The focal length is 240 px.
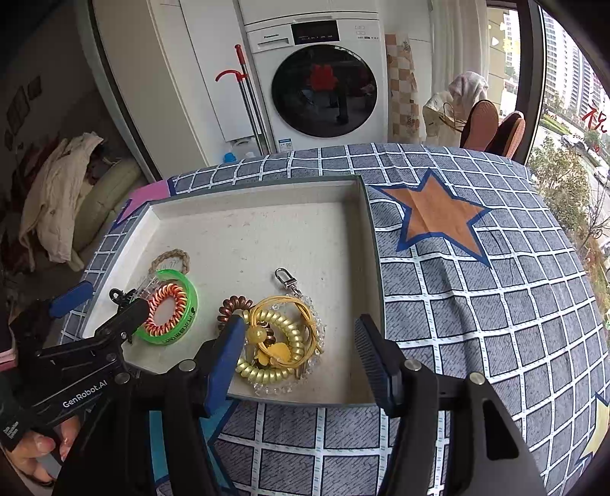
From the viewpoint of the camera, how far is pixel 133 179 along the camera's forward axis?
851 mm

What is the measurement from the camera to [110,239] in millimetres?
317

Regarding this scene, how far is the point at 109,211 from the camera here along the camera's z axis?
701mm

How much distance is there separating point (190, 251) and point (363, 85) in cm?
108.1

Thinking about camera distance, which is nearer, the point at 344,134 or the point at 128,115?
the point at 128,115

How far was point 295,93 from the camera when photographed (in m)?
0.89

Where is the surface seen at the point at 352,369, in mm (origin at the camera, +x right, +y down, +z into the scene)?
(38, 77, 149)

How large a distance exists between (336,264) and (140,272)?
0.23 metres

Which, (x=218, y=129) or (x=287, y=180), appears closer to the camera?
(x=287, y=180)

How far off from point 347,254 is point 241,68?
2.953 ft

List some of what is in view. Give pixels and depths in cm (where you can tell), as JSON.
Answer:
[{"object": "silver snap hook", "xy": [284, 279], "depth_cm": 20.4}, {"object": "checked blue cloth", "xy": [477, 305], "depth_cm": 15.5}, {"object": "brown spiral hair tie", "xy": [233, 305]}, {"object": "gold spiral hair tie", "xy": [282, 324]}]

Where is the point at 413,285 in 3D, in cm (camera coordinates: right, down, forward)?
(9.7, 2.1, 18.1)

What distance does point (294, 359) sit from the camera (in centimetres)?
14.7

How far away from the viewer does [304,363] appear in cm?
14.9

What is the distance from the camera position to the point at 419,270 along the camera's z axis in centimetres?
18.9

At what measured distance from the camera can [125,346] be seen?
0.603ft

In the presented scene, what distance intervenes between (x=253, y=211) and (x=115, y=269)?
19.1cm

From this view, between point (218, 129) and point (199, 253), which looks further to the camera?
point (218, 129)
